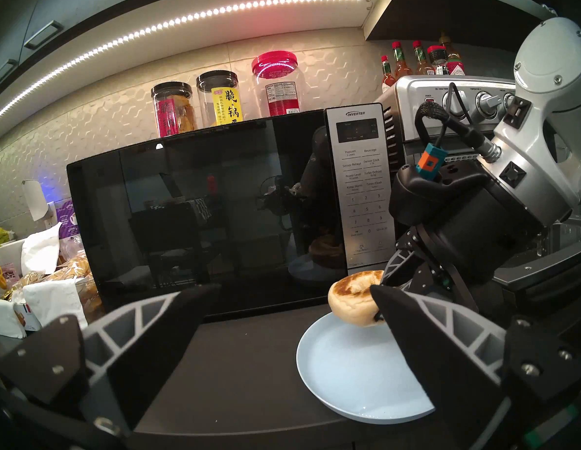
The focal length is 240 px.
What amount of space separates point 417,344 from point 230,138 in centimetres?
33.6

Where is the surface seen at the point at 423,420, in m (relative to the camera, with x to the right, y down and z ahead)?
(0.127, 0.188, 0.189)

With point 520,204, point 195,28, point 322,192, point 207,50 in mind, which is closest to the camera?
point 520,204

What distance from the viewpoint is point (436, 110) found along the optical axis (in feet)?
0.445

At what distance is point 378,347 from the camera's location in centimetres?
26.6

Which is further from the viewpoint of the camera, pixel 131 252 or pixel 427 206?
pixel 131 252

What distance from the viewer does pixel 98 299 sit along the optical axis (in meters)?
0.376

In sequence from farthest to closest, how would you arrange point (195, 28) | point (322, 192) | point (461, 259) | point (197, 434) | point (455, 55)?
point (195, 28) → point (455, 55) → point (322, 192) → point (197, 434) → point (461, 259)

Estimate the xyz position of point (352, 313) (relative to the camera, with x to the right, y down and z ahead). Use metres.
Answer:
(0.065, 0.091, 0.239)

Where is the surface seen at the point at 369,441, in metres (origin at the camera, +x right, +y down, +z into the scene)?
(0.074, 0.207, 0.191)

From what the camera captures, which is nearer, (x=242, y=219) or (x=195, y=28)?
(x=242, y=219)

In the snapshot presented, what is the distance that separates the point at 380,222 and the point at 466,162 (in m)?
0.213

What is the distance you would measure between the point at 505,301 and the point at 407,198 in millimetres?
287

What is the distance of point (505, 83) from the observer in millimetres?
346

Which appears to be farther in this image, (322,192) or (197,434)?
(322,192)

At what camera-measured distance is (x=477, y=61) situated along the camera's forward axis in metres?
0.680

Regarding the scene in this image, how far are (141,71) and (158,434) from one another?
2.984 feet

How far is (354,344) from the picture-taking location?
0.916ft

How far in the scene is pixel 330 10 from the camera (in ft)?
1.836

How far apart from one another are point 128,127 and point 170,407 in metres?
0.796

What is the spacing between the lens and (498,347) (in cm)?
5.3

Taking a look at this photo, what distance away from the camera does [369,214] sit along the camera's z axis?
0.363 m

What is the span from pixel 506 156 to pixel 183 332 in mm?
214
